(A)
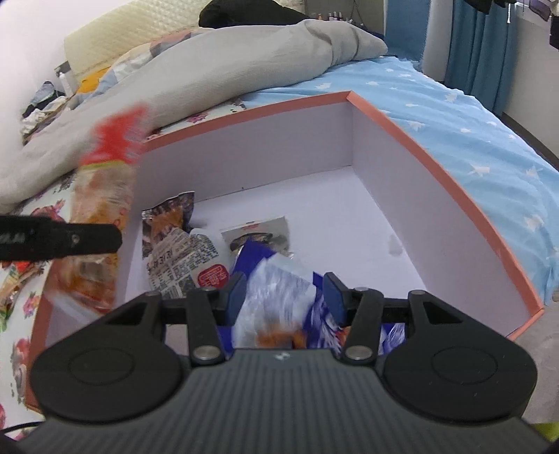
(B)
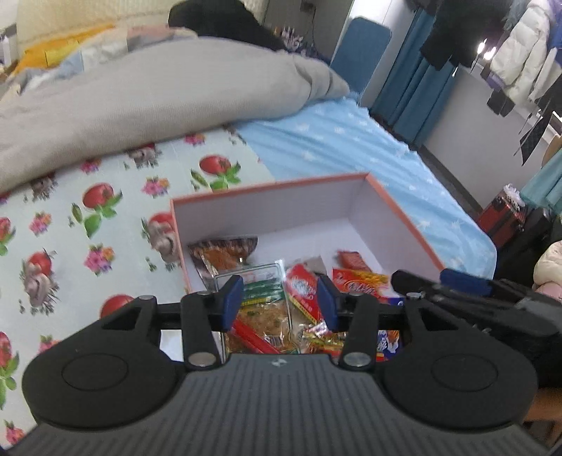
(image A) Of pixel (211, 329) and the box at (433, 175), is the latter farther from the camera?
Yes
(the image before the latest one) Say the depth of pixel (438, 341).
It's 5.3 centimetres away.
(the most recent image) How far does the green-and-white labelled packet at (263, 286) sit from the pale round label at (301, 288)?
It's about 5.6 centimetres.
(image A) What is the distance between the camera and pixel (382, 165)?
I'd say 26.8 centimetres.
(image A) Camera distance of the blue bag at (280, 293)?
Roughly 20.0 centimetres.
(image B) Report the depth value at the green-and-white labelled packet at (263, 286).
34.8 centimetres.
